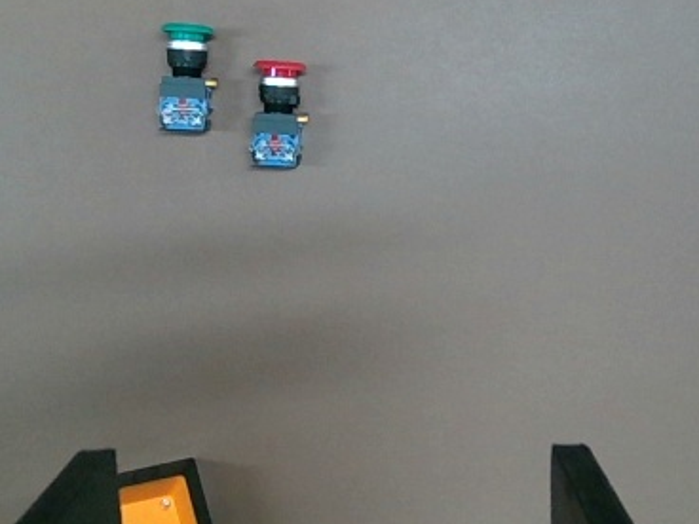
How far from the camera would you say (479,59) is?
21.28 inches

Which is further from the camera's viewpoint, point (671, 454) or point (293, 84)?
point (671, 454)

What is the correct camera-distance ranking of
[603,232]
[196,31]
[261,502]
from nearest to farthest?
[196,31] → [603,232] → [261,502]

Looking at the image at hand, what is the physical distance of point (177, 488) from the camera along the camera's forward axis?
0.56 meters

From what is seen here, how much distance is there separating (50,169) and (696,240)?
50.2 cm

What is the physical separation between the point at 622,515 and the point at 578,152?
463 mm

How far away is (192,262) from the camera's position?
581 mm

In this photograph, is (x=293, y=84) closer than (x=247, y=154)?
Yes

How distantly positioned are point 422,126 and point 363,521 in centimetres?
31.9

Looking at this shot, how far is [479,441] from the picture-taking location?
1.948 feet

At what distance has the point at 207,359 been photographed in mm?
593

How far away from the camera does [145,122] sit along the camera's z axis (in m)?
0.56

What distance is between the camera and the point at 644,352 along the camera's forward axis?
574 mm

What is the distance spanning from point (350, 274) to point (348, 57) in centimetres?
16.6

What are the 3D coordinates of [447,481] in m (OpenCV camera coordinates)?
(0.079, 0.174, 0.601)

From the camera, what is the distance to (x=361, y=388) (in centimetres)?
59.1

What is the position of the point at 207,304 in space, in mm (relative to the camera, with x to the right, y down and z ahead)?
(-110, 32, 586)
